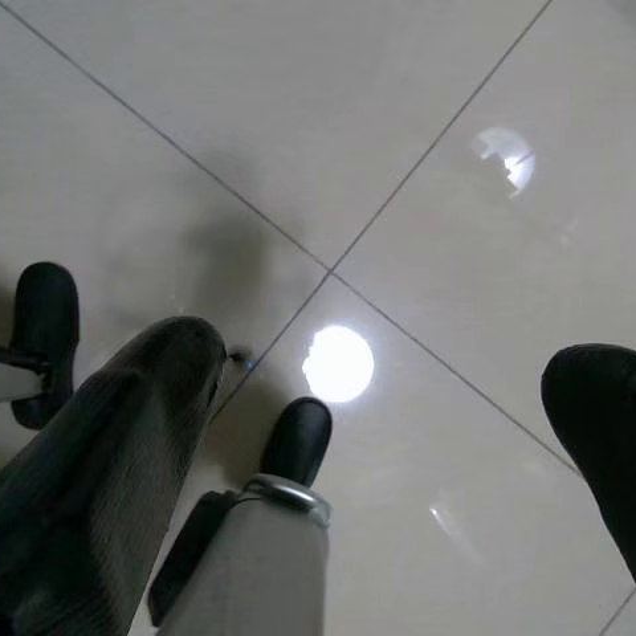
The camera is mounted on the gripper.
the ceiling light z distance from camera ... 26.1 in
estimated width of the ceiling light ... 3.4 in
